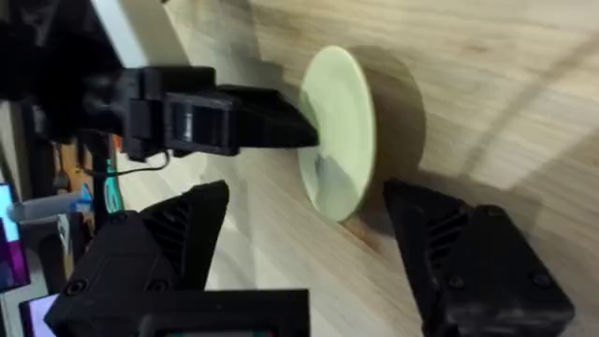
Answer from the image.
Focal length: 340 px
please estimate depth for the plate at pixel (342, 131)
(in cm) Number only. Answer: 21.6
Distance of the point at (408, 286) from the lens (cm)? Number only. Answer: 23.0
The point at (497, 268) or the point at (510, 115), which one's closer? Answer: point at (497, 268)
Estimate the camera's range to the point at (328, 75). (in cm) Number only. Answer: 22.4
